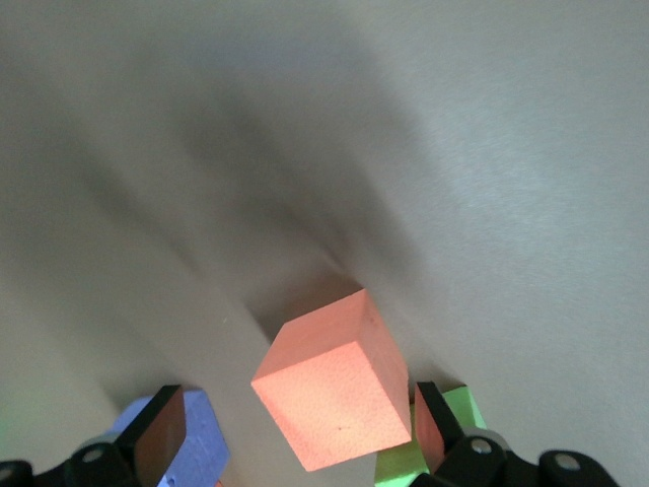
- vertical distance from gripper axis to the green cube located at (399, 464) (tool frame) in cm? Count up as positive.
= -6.3
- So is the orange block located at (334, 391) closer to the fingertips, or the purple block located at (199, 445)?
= orange block
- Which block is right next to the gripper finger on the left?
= the blue-purple one
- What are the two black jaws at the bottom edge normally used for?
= gripping and picking things up
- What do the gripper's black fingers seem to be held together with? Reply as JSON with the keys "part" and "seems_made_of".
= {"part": "round fasteners", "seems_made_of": "metal"}
